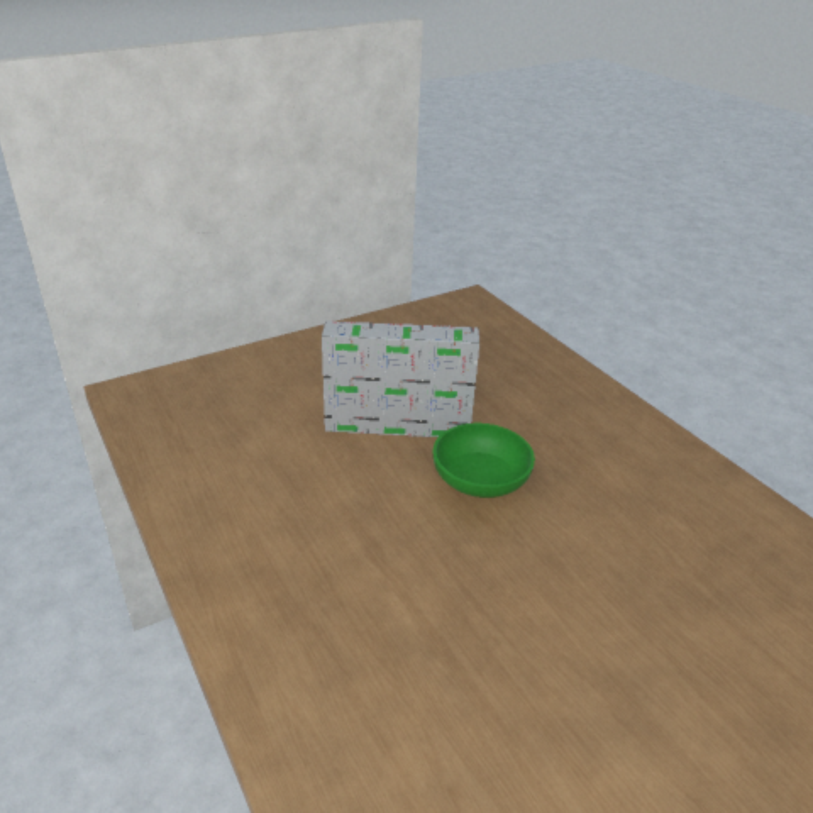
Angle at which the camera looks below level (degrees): 36 deg
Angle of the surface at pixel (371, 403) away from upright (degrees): 0 deg
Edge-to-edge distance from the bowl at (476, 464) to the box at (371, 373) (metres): 0.011 m
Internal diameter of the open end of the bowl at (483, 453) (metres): 0.107 m
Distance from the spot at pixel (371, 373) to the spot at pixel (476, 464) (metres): 0.163 m
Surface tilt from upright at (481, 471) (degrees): 90 deg
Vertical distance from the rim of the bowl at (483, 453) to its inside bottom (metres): 0.029 m
